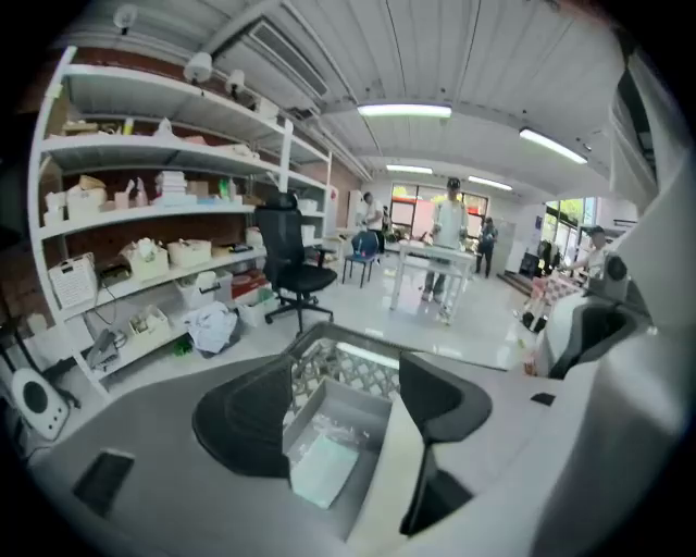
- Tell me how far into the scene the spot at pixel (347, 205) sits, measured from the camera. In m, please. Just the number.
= 4.66
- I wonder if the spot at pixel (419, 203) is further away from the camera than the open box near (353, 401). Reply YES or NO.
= YES
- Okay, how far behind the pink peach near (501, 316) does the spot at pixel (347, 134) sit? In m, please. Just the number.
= not in the image
